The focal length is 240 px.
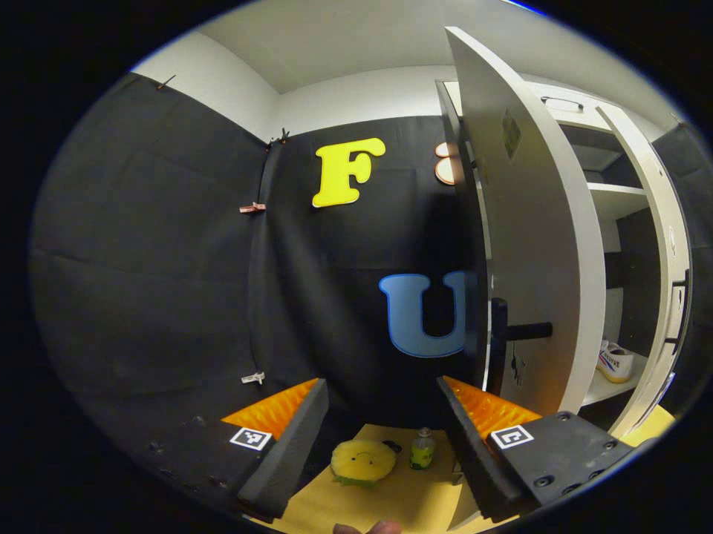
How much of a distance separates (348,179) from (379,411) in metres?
1.034

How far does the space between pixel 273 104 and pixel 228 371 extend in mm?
1543

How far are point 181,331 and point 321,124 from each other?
3.670 feet

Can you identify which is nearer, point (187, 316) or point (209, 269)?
point (187, 316)

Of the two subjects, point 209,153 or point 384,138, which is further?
point 384,138

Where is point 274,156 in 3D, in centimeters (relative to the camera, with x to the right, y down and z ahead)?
(-39.5, -58.0, 95.6)

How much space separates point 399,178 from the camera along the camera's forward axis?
817 mm

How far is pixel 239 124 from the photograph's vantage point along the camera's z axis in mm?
800

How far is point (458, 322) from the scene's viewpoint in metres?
0.728

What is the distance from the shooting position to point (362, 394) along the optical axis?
777mm

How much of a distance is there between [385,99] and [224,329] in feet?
4.241

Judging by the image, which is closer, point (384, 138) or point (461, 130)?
point (461, 130)

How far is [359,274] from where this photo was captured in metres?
0.824

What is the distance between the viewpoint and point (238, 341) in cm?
70.2

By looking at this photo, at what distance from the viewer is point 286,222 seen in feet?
2.842

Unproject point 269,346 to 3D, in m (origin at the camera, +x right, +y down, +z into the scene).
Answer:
(-0.313, 0.319, 0.765)

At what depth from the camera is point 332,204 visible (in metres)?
0.872

